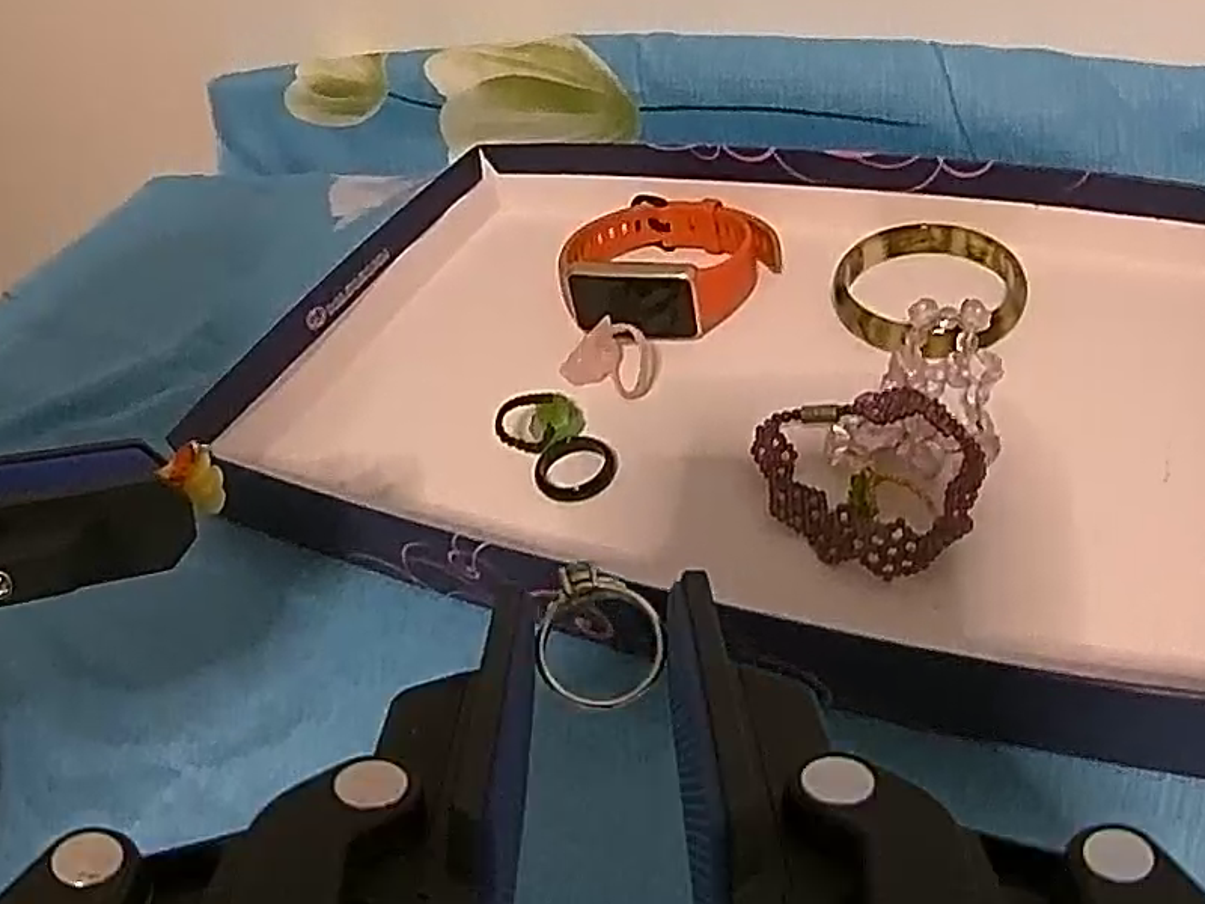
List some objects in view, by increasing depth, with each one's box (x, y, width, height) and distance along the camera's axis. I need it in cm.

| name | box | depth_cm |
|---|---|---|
| dark red beaded bracelet | [752, 387, 236, 195] | 21.1 |
| green bangle bracelet | [831, 223, 198, 136] | 25.9 |
| green stone ring | [496, 392, 90, 62] | 26.1 |
| orange smartwatch | [559, 194, 223, 147] | 27.7 |

